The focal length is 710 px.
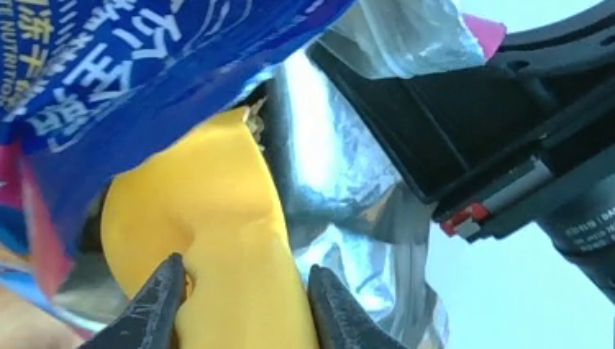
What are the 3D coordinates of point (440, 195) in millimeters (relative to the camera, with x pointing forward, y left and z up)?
(296, -54, -9)

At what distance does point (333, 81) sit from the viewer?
0.290m

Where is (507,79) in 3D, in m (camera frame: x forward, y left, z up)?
(0.274, -0.075, 0.036)

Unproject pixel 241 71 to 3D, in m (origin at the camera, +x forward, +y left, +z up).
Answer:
(0.171, 0.016, 0.025)

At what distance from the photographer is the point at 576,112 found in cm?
26.7

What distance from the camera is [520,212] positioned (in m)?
0.280

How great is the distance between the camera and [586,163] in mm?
265

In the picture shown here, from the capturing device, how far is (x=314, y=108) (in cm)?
28.2

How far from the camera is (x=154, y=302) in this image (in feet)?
0.370

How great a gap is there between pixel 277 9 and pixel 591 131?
0.152 m

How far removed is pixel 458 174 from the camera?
11.60 inches

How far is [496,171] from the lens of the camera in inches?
11.09

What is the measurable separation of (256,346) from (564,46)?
0.214 meters

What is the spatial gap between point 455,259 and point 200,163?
74.6 cm

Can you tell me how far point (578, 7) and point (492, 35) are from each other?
548 millimetres

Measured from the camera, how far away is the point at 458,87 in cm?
28.1
